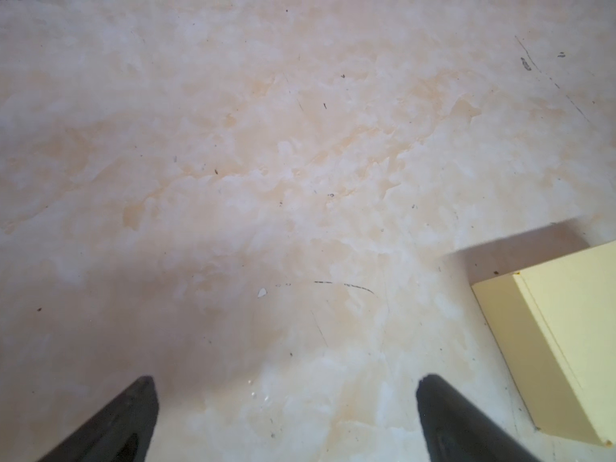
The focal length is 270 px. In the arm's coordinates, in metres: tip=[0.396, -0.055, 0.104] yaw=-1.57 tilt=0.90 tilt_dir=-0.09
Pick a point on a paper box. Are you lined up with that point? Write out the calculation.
Paper box: at (598, 333)
Spot straight below the gripper: (269, 382)
Gap right in the picture ≈ 0.221 m
Gap up in the picture ≈ 0.027 m
Picture right, in the arm's axes = (cos(yaw), sin(yaw)) = (cos(-1.57), sin(-1.57)) = (0.001, -1.000)
Picture up, in the arm's axes = (-sin(yaw), cos(yaw)) = (1.000, 0.001)
Move = gap right · picture right + gap up · picture up = 0.221 · (0.001, -1.000) + 0.027 · (1.000, 0.001) = (0.027, -0.221) m
New position = tip + move = (0.396, -0.055) + (0.027, -0.221) = (0.423, -0.276) m
Length of the move = √(0.027² + (-0.221)²) = 0.223 m
Lined up (within 0.02 m)? 0.223 ≥ 0.02, so no
